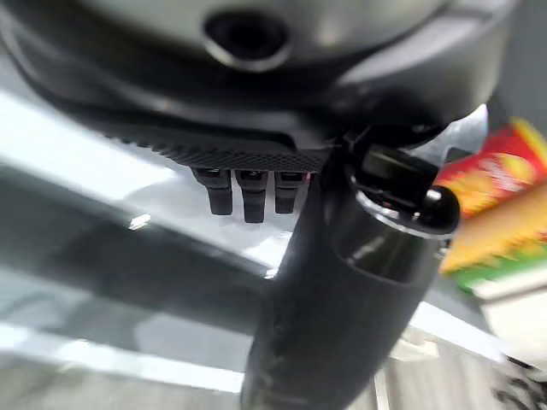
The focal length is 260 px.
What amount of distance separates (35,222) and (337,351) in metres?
0.23

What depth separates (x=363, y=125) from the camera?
5.7 centimetres

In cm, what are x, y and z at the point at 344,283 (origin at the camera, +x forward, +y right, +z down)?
(6.2, 1.4, 1.6)

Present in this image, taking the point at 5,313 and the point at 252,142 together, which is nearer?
the point at 252,142

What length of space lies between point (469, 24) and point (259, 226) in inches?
6.39

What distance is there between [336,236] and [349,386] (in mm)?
51

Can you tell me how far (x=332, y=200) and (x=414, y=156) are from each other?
21 mm

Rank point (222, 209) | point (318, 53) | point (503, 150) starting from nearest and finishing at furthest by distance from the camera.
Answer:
point (318, 53) < point (222, 209) < point (503, 150)

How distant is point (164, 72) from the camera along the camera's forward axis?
49 millimetres

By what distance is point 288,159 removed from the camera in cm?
7.2

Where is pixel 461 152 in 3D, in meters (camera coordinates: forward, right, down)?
(0.070, 0.047, -0.017)

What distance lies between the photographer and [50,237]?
191mm

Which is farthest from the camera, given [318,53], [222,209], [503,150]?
[503,150]

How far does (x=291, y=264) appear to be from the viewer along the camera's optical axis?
0.08 meters

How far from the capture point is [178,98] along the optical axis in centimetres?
5.4

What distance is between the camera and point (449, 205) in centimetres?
6.1

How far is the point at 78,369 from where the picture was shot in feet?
0.66

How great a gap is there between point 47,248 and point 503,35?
0.875ft

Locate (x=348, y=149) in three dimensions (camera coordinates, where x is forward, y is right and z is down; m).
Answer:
(0.061, 0.015, -0.015)

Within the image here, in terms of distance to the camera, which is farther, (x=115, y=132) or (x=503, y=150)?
(x=503, y=150)

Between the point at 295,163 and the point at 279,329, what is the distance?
51 mm

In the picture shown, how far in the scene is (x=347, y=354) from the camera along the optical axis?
0.237 ft

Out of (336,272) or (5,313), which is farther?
(5,313)
